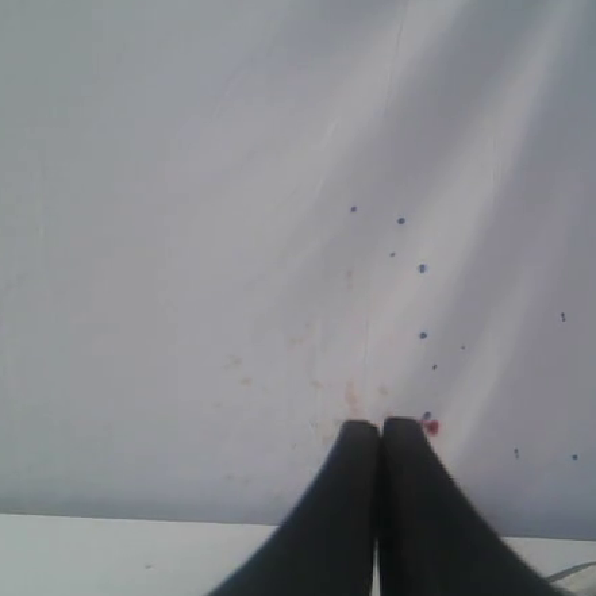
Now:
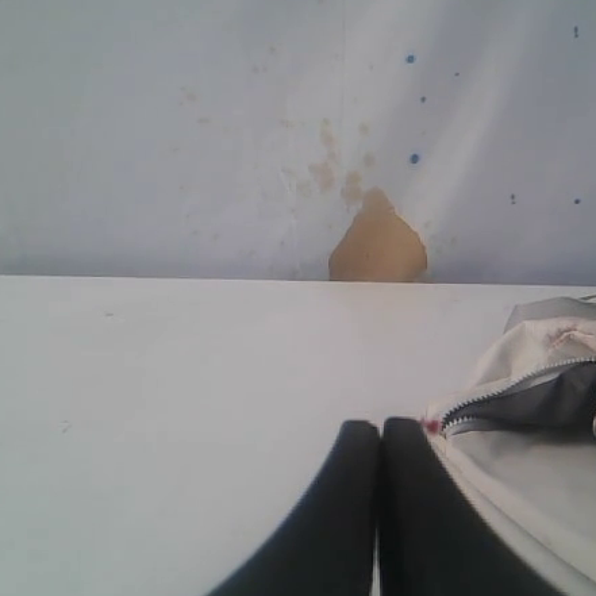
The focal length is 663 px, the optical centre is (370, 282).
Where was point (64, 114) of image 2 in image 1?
[127, 376]
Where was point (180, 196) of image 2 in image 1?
[218, 445]
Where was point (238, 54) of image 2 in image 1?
[278, 330]
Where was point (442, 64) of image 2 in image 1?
[451, 340]
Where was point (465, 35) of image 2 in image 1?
[470, 318]
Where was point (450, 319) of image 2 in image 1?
hidden
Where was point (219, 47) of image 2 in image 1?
[263, 325]
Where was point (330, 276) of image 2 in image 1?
hidden
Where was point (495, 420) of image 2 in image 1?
out of view
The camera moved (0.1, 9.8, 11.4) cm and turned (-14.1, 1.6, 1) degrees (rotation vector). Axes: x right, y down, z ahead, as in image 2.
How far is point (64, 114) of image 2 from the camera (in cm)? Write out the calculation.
In image 1: (127, 376)
Lens distortion: small
Without the rotation = (127, 376) rotated by (14.1, -1.6, -1) degrees = (107, 217)
Parallax in y = 217 - 114 = 103 px
Pixels from centre = 217 - 282 = -65 px
Depth = (focal length · move down - pixels from centre · move ahead) / parallax = (663 · 9.8 - (-65) · 11.4) / 103 = (6497.4 - (-741)) / 103 = 7238.4 / 103 = 70.3 cm
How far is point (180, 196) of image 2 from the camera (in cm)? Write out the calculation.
In image 1: (218, 445)
Lens distortion: small
Without the rotation = (218, 445) rotated by (14.1, -1.6, -1) degrees = (205, 282)
Parallax in y = 282 - 196 = 86 px
Pixels from centre = 282 - 282 = 0 px
Depth = (focal length · move down - pixels from centre · move ahead) / parallax = (663 · 9.8 - 0 · 11.4) / 86 = (6497.4 - 0) / 86 = 6497.4 / 86 = 75.6 cm
